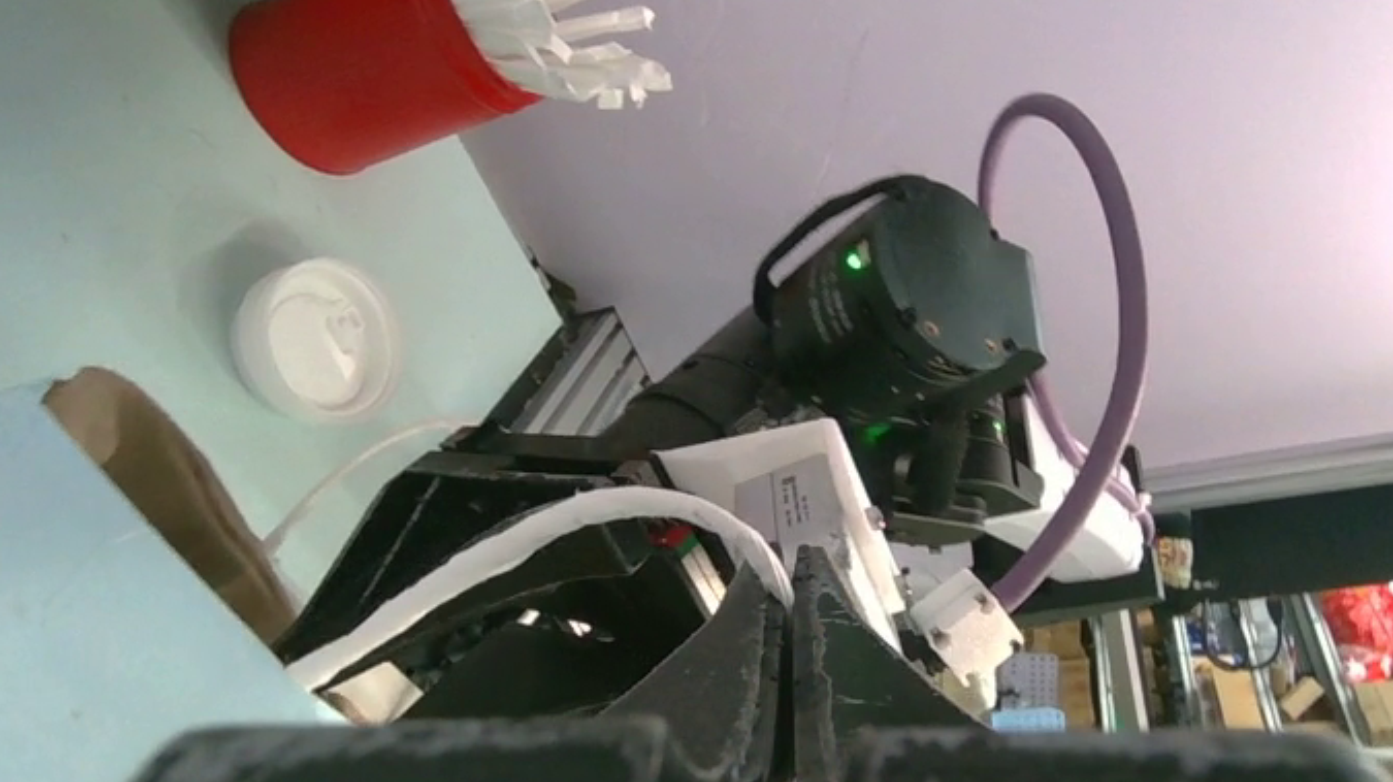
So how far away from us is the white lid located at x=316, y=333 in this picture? 49.6 cm
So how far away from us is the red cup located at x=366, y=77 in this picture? 48.5 cm
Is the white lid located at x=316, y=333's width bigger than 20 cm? no
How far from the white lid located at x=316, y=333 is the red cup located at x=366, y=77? 14.4 cm
